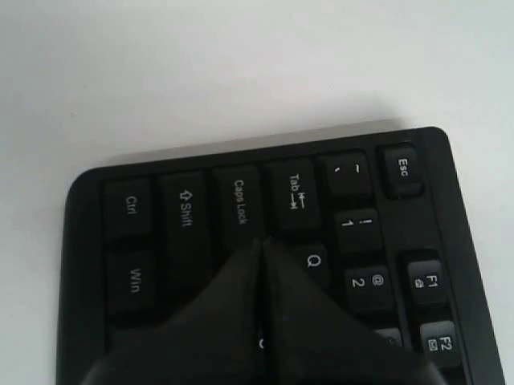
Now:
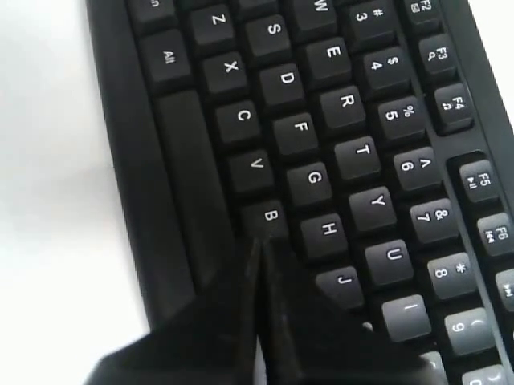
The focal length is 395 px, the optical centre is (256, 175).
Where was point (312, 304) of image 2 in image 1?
on the gripper
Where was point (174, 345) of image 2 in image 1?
on the gripper
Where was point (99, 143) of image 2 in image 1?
out of view
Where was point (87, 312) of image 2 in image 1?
out of view
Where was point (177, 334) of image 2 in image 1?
on the gripper
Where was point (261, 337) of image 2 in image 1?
on the gripper
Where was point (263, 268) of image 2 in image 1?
on the gripper
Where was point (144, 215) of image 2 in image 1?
out of view
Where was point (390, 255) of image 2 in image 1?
out of view
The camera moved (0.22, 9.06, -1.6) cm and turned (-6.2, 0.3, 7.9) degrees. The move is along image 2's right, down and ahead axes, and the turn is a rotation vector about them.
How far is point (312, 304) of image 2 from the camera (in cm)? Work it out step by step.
In image 1: it moves with the camera, so can't triangulate
Depth ≈ 7.8 cm
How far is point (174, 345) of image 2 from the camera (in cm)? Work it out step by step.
In image 1: it moves with the camera, so can't triangulate
Depth ≈ 6.1 cm
